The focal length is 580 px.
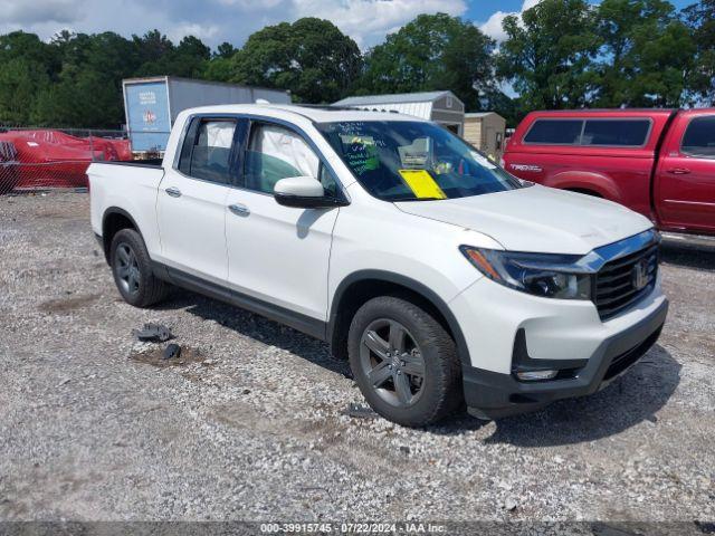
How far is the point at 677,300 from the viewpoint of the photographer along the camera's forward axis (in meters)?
5.92

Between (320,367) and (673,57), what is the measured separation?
51.2 m

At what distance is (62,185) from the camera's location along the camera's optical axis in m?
14.8

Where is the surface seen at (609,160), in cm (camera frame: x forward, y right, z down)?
(751, 324, -139)

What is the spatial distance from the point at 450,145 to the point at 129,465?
3001 millimetres

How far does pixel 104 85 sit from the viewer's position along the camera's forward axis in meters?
70.1

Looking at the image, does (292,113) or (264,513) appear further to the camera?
(292,113)

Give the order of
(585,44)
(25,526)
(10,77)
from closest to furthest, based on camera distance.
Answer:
(25,526) < (585,44) < (10,77)

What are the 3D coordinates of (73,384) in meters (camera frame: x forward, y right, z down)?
(4.03, -1.96, 0.81)

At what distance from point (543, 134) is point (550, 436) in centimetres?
594

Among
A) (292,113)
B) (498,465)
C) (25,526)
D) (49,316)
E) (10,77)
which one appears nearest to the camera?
(25,526)

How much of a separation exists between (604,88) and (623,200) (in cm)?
4893

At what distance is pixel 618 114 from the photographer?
7.66 metres

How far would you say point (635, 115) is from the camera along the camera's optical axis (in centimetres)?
759

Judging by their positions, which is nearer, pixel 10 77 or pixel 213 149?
pixel 213 149

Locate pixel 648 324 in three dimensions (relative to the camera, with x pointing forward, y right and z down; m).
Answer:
(3.25, 1.62, 0.31)

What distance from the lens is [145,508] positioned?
2.76m

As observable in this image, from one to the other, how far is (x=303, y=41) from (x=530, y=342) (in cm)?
8128

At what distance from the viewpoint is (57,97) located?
6166 centimetres

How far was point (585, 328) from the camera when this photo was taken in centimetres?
289

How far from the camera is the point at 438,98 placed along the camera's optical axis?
3822 centimetres

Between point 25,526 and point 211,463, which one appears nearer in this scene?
point 25,526

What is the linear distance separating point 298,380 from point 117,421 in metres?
1.20
